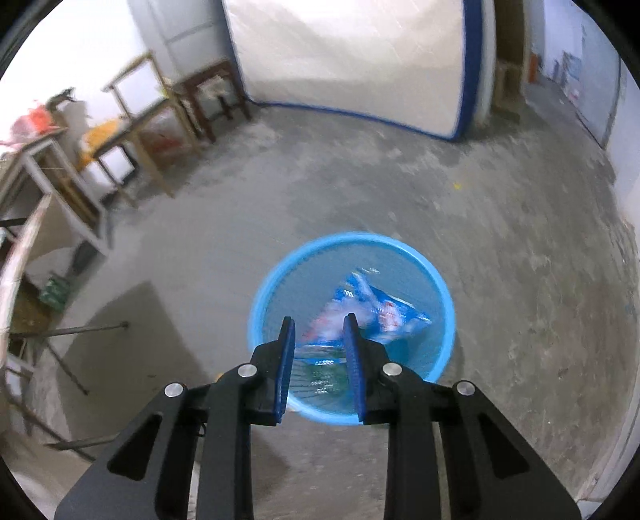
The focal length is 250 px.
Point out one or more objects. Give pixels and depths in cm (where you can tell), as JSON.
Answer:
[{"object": "blue wrapper", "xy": [383, 308], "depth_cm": 35.5}, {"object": "blue mesh basket", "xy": [351, 238]}]

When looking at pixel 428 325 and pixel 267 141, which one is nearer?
pixel 428 325

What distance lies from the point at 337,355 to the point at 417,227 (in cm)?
43.9

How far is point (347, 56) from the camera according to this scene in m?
0.766

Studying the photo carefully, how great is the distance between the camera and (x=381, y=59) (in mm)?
689

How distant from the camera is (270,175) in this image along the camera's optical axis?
0.870 m

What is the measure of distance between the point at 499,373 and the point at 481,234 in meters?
0.358

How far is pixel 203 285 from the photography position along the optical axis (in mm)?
644

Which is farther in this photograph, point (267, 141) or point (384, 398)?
point (267, 141)

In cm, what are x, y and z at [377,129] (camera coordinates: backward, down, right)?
(-92.1, -57.7, 25.8)

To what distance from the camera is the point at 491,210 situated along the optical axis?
0.576m

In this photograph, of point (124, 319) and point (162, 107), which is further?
point (162, 107)

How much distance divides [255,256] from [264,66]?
1227 millimetres

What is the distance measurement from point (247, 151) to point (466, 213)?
3.124 ft

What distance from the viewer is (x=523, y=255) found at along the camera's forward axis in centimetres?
47.7

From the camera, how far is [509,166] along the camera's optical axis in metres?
0.668

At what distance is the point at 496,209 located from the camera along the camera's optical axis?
57.4 centimetres

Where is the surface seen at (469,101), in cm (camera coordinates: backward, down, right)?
(-63.1, -60.3, 56.4)
